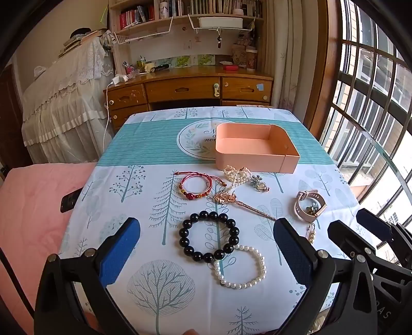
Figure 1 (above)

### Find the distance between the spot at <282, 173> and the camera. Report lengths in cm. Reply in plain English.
31.7 cm from the camera.

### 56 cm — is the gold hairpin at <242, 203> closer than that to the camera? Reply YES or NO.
YES

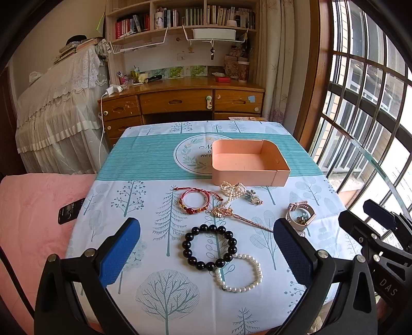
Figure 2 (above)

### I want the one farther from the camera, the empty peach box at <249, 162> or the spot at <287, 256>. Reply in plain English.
That's the empty peach box at <249, 162>.

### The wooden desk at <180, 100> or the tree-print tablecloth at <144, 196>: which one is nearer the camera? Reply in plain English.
I'd say the tree-print tablecloth.

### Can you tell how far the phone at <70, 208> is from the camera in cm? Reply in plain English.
The camera is 44.3 cm from the phone at <70, 208>.

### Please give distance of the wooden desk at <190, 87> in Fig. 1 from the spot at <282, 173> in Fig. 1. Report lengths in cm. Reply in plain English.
Roughly 83.6 cm.

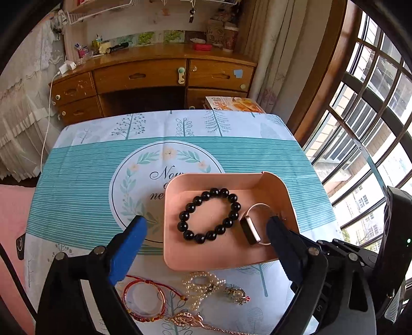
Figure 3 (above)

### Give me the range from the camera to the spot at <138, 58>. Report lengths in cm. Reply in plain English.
Roughly 53.9 cm from the viewpoint.

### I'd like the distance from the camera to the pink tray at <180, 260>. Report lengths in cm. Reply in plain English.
18.7 cm.

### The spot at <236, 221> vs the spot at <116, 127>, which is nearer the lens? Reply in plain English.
The spot at <236, 221>, by the look of it.

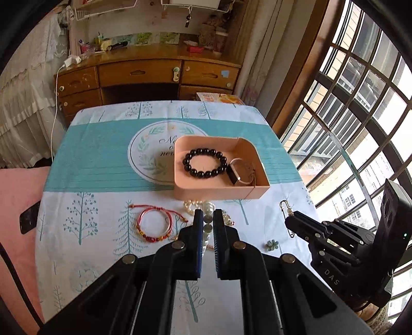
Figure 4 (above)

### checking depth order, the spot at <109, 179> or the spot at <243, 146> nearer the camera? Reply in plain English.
The spot at <109, 179> is in front.

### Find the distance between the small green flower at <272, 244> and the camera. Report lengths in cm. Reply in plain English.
25.5 cm, roughly.

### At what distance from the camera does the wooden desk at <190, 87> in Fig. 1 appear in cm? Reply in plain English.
Around 89.2 cm.

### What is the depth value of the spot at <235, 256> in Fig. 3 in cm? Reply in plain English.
Depth: 19.7 cm.

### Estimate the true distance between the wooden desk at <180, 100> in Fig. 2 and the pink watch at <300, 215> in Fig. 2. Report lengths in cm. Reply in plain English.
~93.8 cm

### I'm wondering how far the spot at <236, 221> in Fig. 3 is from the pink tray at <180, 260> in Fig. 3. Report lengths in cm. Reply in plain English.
It comes to 10.0 cm.

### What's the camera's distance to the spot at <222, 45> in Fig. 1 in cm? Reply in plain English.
104.8 cm from the camera.

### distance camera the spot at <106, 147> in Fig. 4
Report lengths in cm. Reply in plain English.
Somewhere near 32.5 cm.

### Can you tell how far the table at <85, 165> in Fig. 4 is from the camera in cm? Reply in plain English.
It's roughly 28.5 cm from the lens.

